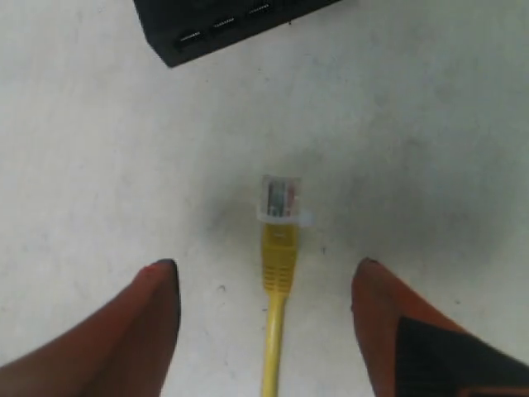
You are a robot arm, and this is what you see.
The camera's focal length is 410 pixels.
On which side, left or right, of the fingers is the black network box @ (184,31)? left
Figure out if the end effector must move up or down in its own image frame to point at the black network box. up
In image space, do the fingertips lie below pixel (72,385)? no
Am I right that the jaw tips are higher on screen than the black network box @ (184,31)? no
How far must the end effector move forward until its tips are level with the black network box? 0.053 meters
